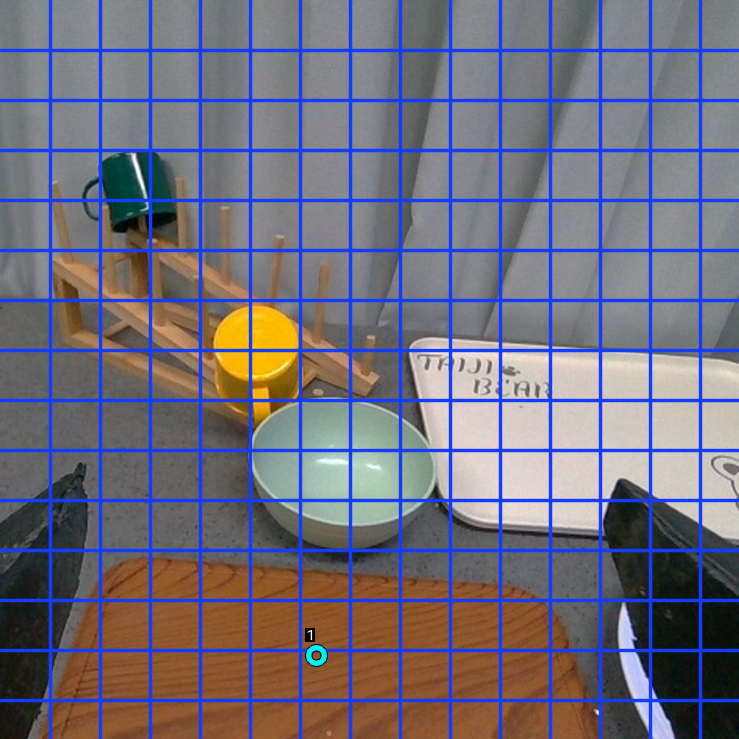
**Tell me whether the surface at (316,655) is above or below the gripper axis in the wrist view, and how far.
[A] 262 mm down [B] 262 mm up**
A

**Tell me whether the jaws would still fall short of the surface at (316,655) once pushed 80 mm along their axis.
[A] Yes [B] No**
A

